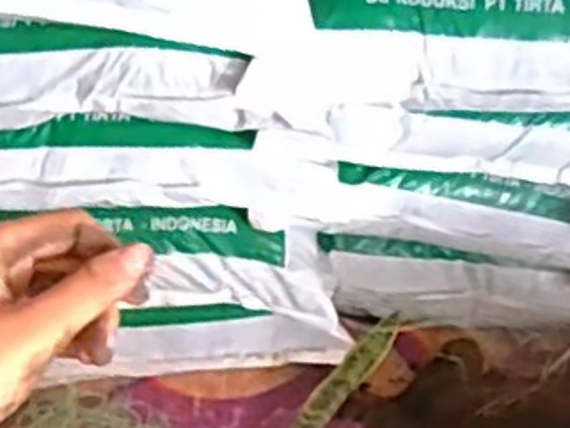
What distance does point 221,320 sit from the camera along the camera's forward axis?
0.805 m

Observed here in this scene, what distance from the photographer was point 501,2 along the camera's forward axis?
2.137 ft

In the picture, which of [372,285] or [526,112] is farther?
[372,285]

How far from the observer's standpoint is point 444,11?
0.655m

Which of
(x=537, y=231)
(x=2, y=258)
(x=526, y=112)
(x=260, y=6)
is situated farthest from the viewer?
(x=537, y=231)

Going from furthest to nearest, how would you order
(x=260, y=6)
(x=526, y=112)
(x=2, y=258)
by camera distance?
(x=526, y=112) > (x=260, y=6) > (x=2, y=258)

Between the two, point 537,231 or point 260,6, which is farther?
point 537,231

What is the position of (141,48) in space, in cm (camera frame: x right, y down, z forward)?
(-9.3, -10.7, 65.8)

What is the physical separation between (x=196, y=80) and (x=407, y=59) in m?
0.138

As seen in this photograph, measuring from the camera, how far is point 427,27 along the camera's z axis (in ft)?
2.142

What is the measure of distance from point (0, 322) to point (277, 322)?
496mm

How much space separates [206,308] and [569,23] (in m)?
0.344

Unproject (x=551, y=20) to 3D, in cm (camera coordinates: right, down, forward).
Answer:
(17.0, -12.4, 65.1)

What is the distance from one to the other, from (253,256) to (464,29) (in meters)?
0.232

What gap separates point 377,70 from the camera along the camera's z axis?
665mm

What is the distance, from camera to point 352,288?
85.8 centimetres

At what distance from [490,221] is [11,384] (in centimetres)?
51.0

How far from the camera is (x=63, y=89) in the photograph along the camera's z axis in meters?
0.672

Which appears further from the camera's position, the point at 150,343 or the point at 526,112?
the point at 150,343

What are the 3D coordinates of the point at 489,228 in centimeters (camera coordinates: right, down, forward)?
(16.0, 1.1, 79.6)

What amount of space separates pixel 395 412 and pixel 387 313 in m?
0.091

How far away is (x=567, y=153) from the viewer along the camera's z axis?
742mm

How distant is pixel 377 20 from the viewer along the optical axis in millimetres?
649
